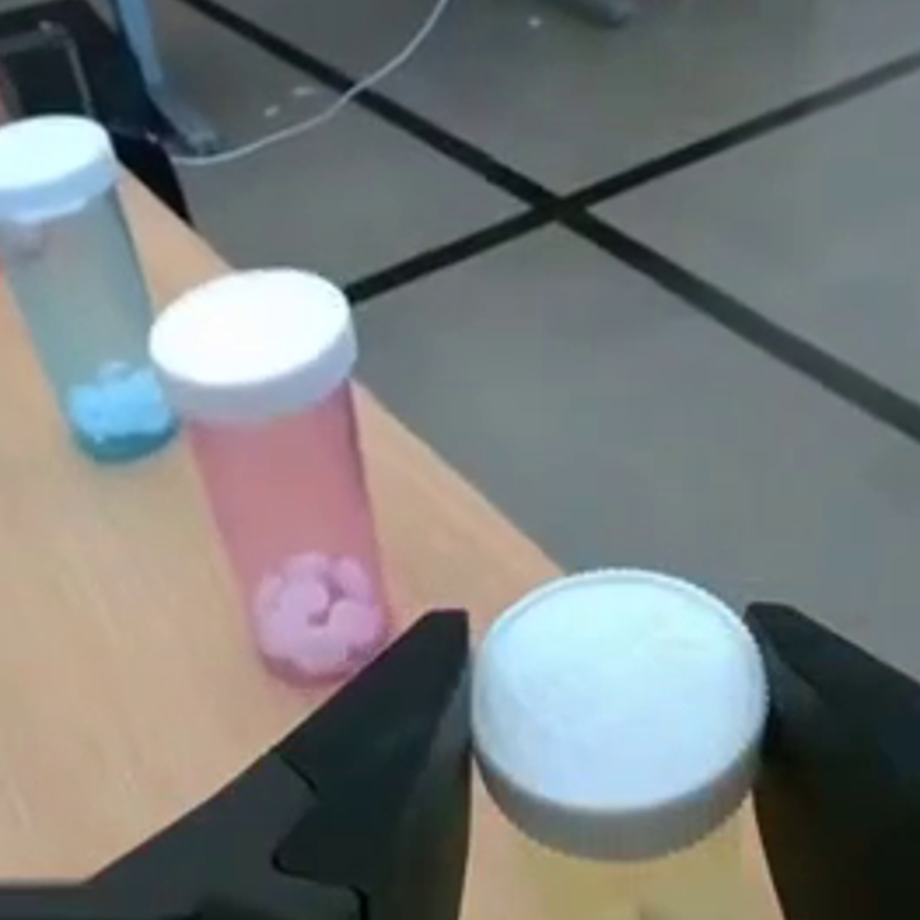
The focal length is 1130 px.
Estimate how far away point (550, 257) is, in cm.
211.8
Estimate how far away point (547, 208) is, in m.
2.26
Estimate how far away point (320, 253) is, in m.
2.18
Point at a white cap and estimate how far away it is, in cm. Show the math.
Location: (613, 673)
Endpoints: (619, 571), (619, 858)
Span in the image = 858 - 571 = 287 px
Real span ~ 2.6 cm
Depth = focal length * real span / span in the image = 1130 * 2.6 / 287 = 10.2 cm
